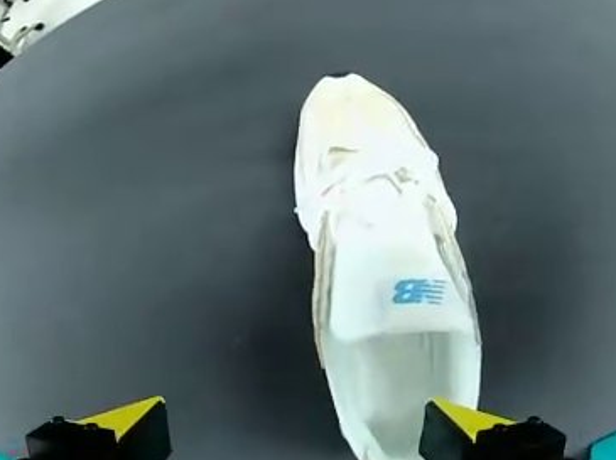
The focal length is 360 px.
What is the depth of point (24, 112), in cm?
36.2
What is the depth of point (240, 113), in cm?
29.9
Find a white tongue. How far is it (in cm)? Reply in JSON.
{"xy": [392, 287], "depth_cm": 14.4}
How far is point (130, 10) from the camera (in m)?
0.342
